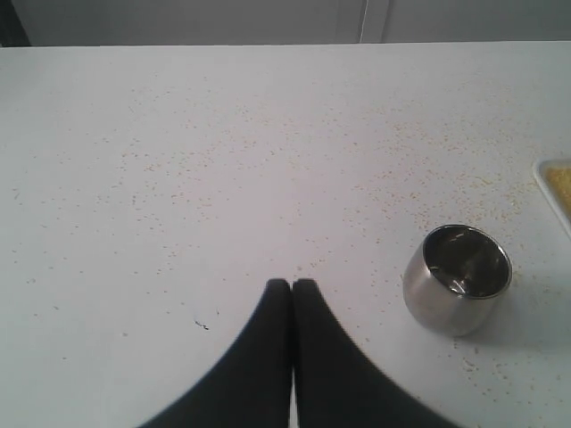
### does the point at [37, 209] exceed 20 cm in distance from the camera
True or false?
true

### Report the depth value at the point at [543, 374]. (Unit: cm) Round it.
About 35 cm.

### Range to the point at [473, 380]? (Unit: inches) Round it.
Its depth is about 14 in.

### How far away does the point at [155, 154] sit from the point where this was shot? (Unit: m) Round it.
Maybe 0.51 m.

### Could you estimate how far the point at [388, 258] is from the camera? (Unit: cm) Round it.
I'd estimate 42 cm.

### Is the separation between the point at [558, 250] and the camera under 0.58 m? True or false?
true

